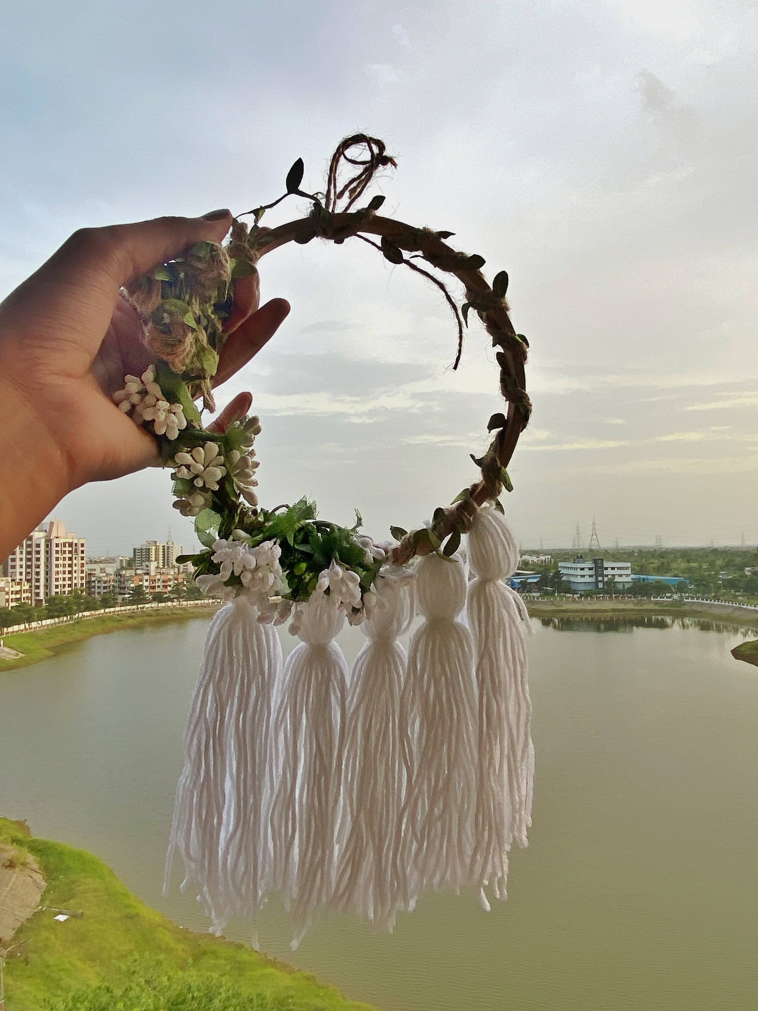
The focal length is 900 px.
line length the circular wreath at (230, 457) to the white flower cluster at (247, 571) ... 54 millimetres
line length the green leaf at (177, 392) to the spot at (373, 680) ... 146 millimetres
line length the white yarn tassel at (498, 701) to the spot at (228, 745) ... 117 millimetres
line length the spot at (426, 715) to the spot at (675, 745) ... 256 millimetres
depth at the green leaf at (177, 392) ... 365 millimetres
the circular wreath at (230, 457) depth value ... 373 millimetres
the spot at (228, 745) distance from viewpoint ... 379 millimetres
